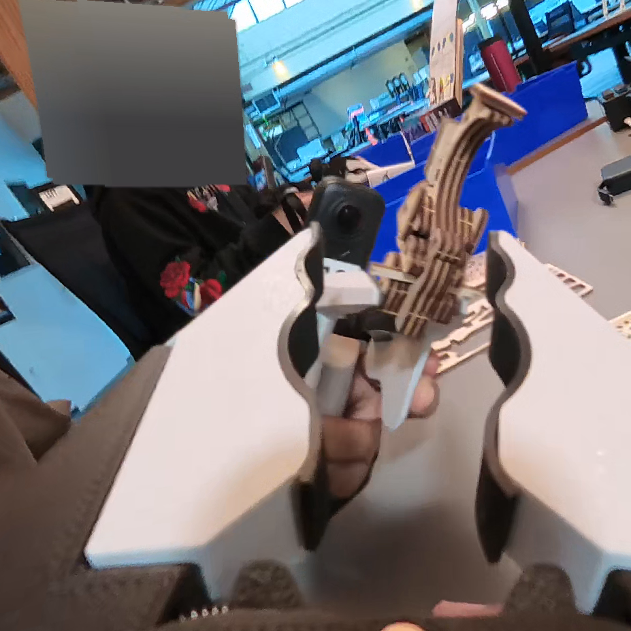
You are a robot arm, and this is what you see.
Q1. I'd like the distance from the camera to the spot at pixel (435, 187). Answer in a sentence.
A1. From the lens, the spot at pixel (435, 187) is about 0.182 m away.

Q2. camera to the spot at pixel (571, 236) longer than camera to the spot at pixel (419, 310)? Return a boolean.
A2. True

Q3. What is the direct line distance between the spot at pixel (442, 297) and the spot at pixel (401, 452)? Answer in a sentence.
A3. The straight-line distance between the spot at pixel (442, 297) and the spot at pixel (401, 452) is 0.201 m.

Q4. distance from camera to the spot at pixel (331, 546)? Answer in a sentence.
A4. The camera sees the spot at pixel (331, 546) at a depth of 0.323 m.

